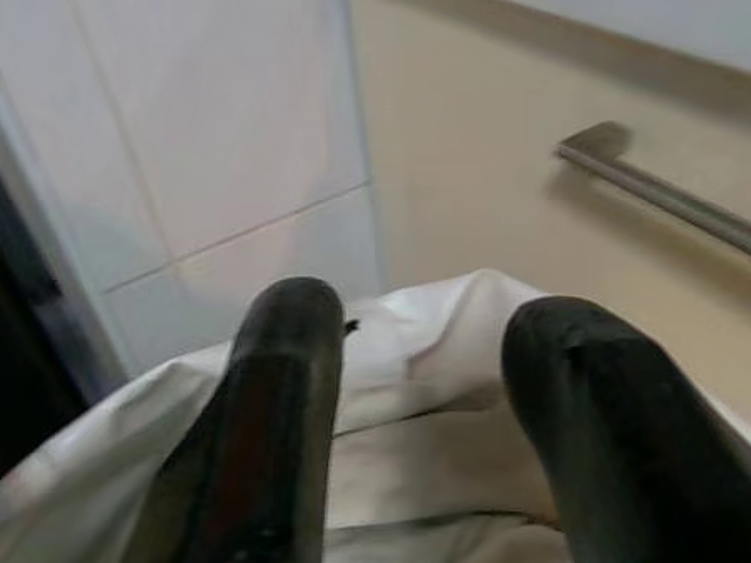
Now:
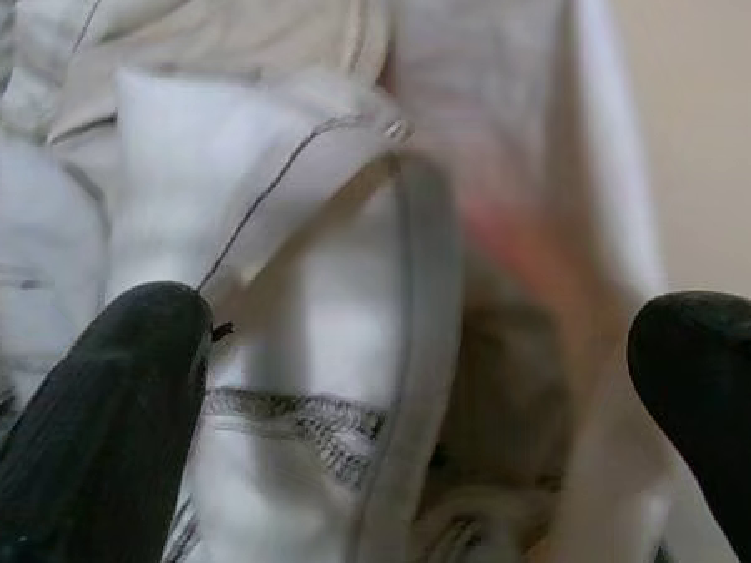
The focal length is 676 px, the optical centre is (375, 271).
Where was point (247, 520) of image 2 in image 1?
out of view
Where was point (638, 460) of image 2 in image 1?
on the gripper
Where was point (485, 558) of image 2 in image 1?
out of view
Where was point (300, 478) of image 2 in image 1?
out of view
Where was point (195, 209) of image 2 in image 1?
out of view
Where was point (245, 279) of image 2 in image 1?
out of view
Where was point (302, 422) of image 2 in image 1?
out of view
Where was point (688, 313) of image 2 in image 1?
on the gripper
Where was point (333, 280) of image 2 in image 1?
out of view
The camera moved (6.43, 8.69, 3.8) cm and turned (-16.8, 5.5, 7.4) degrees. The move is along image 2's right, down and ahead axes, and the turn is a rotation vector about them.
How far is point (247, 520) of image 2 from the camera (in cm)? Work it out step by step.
In image 1: out of view, so can't triangulate
Estimated depth ≈ 12.3 cm
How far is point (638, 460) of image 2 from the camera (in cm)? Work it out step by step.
In image 1: it moves with the camera, so can't triangulate
Estimated depth ≈ 10.6 cm
